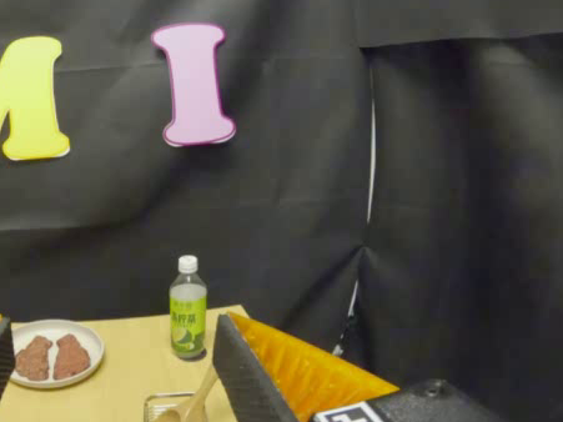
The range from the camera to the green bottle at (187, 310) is 64 cm.
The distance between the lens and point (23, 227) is 76 cm.
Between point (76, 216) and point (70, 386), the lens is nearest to point (70, 386).
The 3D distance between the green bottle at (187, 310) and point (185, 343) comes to 8 cm.
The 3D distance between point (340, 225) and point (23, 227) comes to 81 cm.
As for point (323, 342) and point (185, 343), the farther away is point (323, 342).
